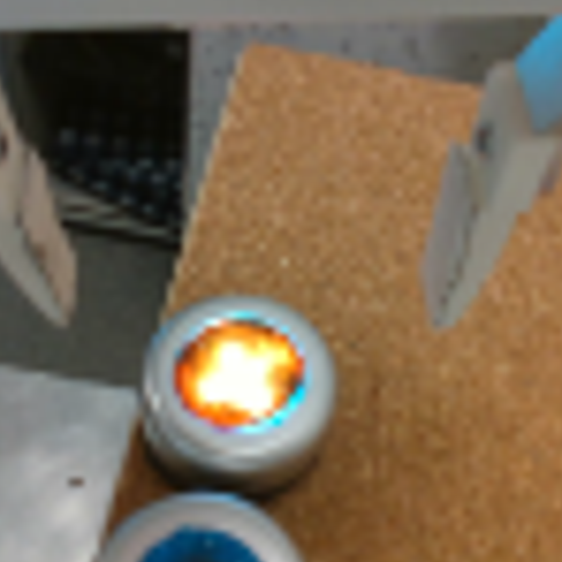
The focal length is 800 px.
Operator: What's the distance from my viewpoint to the spot at pixel x=163, y=94? Answer in a sentence.
Robot: It's about 206.6 cm away.
Operator: The spot at pixel x=398, y=87 or the spot at pixel x=353, y=360, farther from camera? Answer in a sentence.
Robot: The spot at pixel x=398, y=87 is deeper.
Operator: is the camera less than 400 cm away from the spot at pixel x=87, y=224
True or false?
Robot: True.
Operator: Work out whether the spot at pixel x=178, y=170 or the spot at pixel x=345, y=34 is the more distant one. Answer in a sentence.
Robot: The more distant is the spot at pixel x=178, y=170.
